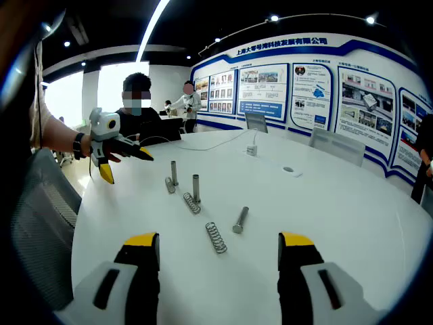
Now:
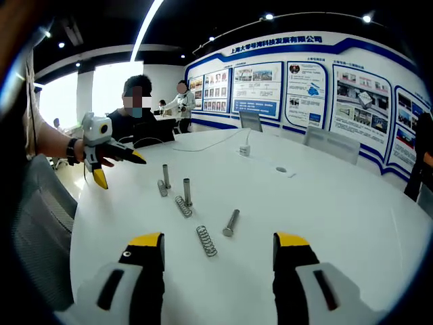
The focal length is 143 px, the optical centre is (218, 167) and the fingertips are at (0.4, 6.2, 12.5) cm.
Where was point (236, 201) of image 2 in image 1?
[243, 199]
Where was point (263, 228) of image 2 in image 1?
[270, 227]
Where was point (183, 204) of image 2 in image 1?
[191, 201]
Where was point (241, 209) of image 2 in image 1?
[249, 207]
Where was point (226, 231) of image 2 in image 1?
[236, 228]
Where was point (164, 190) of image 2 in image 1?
[171, 187]
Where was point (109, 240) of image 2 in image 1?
[112, 236]
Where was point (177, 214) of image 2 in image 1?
[185, 211]
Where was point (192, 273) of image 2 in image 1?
[200, 271]
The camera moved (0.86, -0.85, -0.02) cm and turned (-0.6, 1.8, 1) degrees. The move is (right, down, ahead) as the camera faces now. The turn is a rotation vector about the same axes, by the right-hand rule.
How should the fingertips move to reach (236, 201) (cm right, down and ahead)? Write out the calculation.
Match in image 1: (243, 199)
Lens distortion: small
Without the rotation = (243, 199) rotated by (0.6, -1.8, -1) degrees = (239, 197)
Disparity in y = 197 - 201 = -4 px, too small to triangulate
Estimated depth ≈ 29.2 cm
Right of the camera ≈ 3.7 cm
Down from the camera ≈ 7.1 cm
From the fingertips = (right, down, depth) - fingertips = (3.7, 7.1, 29.2) - (0.4, 6.2, 12.5) = (3.3, 0.9, 16.7) cm
Would the fingertips close on that exact spot? no
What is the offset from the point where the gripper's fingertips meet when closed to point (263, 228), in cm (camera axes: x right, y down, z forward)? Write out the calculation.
Match in image 1: (270, 227)
Lens distortion: too large to triangulate
Estimated depth ≈ 22.2 cm
Right of the camera ≈ 7.7 cm
Down from the camera ≈ 10.5 cm
From the fingertips = (right, down, depth) - fingertips = (7.7, 10.5, 22.2) - (0.4, 6.2, 12.5) = (7.3, 4.3, 9.7) cm
Would the fingertips close on that exact spot? no
